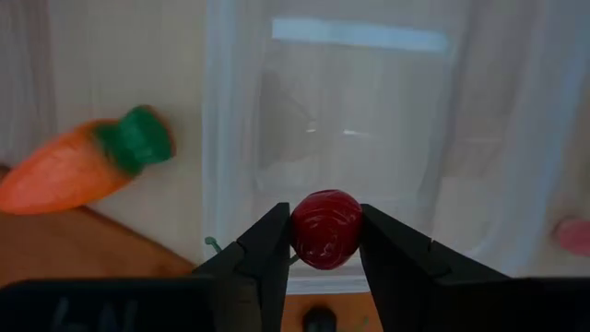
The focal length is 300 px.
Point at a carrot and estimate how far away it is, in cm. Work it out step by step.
Pixel: (88, 162)
Edge pixels: (66, 133), (99, 199)
Apparent size = √((99 − 66)² + (199 − 133)²) = 74 px
Real size ≈ 3.5 cm
Depth = focal length × real size / apparent size = 300 × 3.5 / 74 = 14.2 cm
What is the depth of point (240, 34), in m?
0.170
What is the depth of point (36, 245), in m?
0.173
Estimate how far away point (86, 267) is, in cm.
18.1
